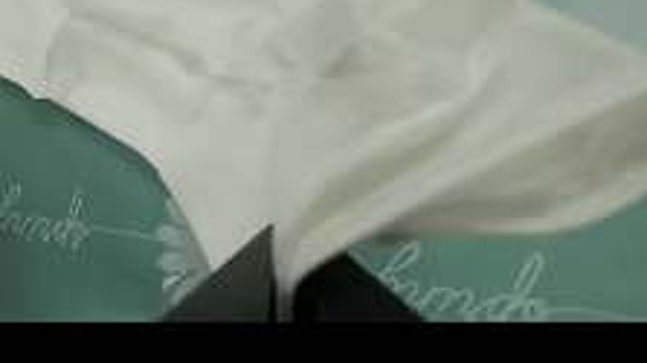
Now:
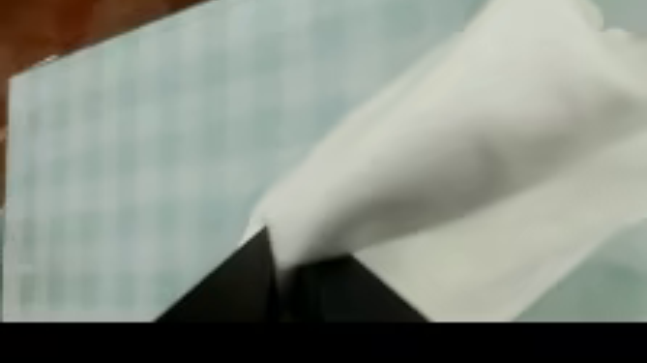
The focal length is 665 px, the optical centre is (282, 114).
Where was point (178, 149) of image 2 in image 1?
out of view
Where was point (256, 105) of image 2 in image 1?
out of view
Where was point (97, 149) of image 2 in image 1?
out of view
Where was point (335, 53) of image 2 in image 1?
out of view
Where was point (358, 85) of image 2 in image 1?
out of view
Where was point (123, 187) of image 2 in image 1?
out of view
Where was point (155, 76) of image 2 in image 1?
out of view
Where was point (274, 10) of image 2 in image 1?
out of view
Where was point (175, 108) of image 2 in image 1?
out of view
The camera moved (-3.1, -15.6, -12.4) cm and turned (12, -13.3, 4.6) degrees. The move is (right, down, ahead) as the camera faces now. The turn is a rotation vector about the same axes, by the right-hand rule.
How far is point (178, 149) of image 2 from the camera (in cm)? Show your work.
Match in image 1: out of view, so can't triangulate
Depth by eye ≈ 76.5 cm
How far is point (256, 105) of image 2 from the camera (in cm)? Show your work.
Match in image 1: out of view, so can't triangulate
Depth by eye ≈ 68.9 cm
